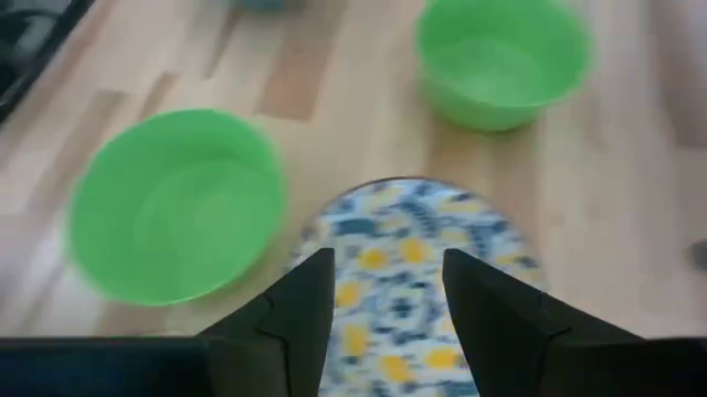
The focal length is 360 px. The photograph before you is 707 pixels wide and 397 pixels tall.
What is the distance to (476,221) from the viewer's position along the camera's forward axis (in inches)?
7.44

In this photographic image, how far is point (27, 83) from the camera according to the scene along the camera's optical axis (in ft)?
0.930

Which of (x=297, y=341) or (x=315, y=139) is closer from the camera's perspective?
(x=297, y=341)

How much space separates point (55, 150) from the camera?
264mm

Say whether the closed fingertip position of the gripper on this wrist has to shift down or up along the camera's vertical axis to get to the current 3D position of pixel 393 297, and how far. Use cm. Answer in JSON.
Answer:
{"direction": "down", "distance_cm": 3.5}

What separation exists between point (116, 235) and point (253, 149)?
9.7 cm

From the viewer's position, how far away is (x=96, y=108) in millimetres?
280

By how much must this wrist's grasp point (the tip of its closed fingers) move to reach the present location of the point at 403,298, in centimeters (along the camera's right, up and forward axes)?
(1.6, -3.5, 9.2)

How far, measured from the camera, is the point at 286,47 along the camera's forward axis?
0.994ft

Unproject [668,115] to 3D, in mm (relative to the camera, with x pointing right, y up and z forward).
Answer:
(238, 67, 269)

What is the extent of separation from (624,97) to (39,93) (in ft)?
1.534

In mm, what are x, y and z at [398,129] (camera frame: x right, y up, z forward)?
(31, 55, 267)

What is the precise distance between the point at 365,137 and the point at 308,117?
47 mm

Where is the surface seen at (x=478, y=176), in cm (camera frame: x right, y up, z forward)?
(8.6, 1.8, 25.0)

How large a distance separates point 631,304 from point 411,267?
5.41 inches

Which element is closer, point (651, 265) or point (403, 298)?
point (403, 298)

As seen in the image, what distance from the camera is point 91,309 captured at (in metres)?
0.217

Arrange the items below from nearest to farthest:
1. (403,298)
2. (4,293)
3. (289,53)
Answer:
1. (403,298)
2. (4,293)
3. (289,53)

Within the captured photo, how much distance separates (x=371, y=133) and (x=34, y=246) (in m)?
0.240

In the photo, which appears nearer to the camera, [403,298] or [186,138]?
[403,298]

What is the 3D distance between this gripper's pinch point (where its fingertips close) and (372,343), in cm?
10.5

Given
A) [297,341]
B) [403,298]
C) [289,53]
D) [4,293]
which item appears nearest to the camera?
[297,341]

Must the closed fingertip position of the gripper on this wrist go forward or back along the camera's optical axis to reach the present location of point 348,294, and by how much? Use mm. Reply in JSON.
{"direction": "forward", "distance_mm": 89}

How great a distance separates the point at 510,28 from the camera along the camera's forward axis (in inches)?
10.46

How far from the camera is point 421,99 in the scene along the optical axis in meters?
0.279

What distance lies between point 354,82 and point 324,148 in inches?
2.61

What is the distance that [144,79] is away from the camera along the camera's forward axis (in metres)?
0.291
